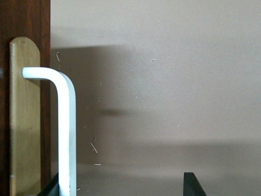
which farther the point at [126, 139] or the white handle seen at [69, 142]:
point at [126, 139]
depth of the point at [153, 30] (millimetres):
265
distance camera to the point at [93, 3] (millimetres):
279
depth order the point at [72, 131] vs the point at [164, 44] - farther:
point at [164, 44]
